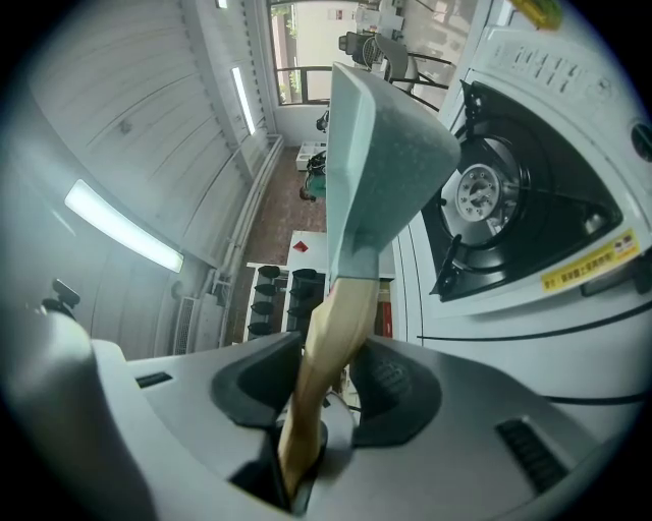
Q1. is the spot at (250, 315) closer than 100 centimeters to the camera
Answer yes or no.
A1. no

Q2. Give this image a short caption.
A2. Gripper holding a spatula-like tool indoors

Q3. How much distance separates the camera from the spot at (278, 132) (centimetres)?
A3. 305

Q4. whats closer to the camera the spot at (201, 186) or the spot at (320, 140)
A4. spot at (201, 186)

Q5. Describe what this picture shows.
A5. A wide-angle view from a gripper holding a pale blue-green spatula-like tool by its wooden handle, beside a white machine with a dark panel in a room with long ceiling lights and a window.

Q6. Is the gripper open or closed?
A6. It is closed around a wooden handle.

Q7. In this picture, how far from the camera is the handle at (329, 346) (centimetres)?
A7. 8

